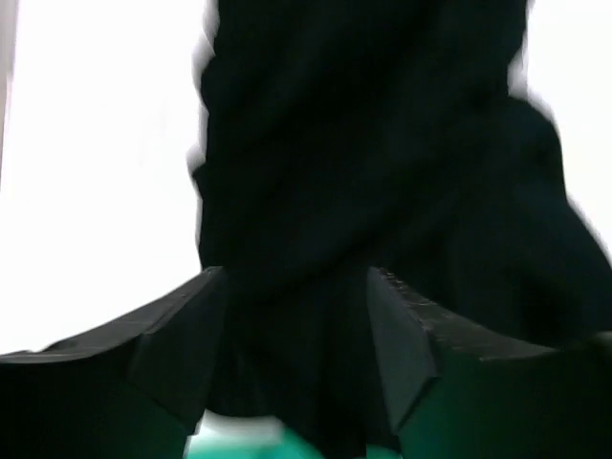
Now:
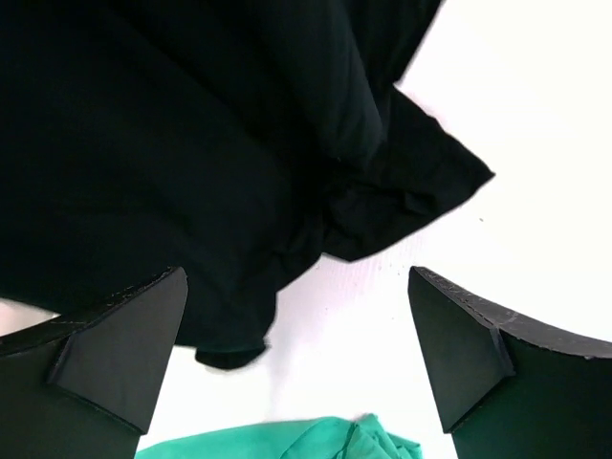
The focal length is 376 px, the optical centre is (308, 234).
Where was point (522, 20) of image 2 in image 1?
out of view
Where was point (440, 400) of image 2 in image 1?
on the gripper
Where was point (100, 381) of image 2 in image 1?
on the gripper
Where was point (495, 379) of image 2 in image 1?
on the gripper
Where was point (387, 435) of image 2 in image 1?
out of view
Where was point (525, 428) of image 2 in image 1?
on the gripper
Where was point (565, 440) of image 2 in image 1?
on the gripper
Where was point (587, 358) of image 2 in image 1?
on the gripper
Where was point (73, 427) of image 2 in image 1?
on the gripper
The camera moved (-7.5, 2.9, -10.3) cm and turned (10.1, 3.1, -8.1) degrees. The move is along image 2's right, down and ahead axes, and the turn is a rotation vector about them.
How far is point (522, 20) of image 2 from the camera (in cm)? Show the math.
Same point in image 1: out of view, so can't triangulate
Estimated depth: about 42.1 cm
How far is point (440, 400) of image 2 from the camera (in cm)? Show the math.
Same point in image 1: it moves with the camera, so can't triangulate
Estimated depth: about 11.6 cm
